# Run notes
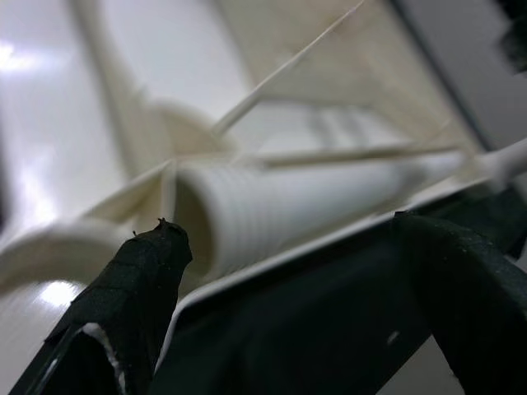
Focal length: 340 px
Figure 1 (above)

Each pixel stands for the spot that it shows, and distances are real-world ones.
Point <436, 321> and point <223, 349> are 11.4 cm apart.
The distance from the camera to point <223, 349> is 16.5 cm.
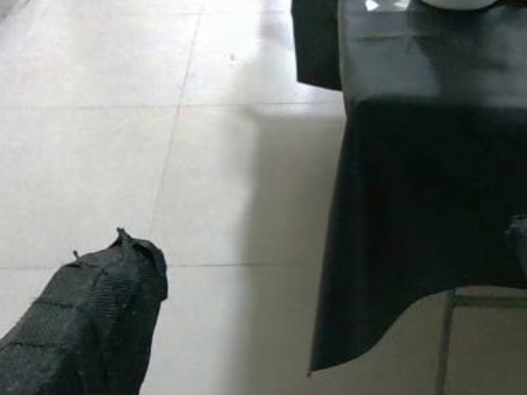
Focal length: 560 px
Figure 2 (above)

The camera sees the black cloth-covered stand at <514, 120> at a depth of 25.9 cm.
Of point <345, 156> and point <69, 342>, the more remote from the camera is point <345, 156>.
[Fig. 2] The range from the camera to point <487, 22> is 31.3 cm.
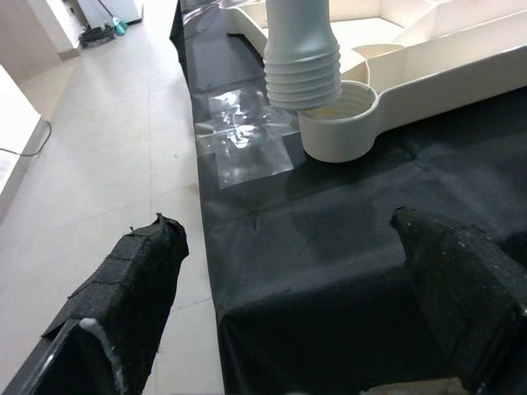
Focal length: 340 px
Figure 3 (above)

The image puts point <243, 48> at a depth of 41.8 cm.
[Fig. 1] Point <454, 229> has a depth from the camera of 8.1 cm.
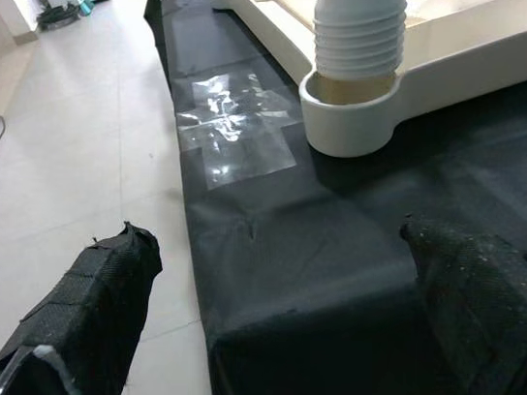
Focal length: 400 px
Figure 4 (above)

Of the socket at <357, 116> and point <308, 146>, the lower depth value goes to the socket at <357, 116>.
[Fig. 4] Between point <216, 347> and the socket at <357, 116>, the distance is 12.7 cm.
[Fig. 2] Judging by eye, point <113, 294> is 8.2 cm from the camera.
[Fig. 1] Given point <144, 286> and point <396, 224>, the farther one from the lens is point <396, 224>.
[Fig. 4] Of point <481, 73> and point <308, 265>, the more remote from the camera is point <481, 73>.
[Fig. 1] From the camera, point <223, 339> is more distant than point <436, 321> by 8.7 cm.
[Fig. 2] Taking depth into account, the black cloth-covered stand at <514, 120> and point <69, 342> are 24.4 cm apart.
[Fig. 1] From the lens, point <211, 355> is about 16.0 cm away.
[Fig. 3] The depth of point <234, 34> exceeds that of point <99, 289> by 39.4 cm.
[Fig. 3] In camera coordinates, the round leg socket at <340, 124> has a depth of 19.8 cm.
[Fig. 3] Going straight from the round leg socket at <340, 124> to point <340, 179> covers 3.6 cm.
